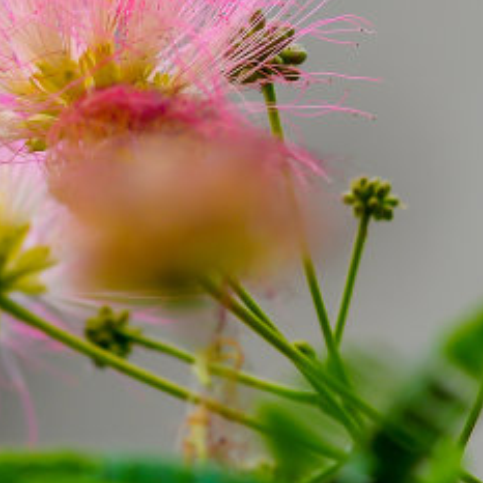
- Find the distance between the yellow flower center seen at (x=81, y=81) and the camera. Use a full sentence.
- Along the camera's viewing axis, the yellow flower center seen at (x=81, y=81) is 0.204 m out.
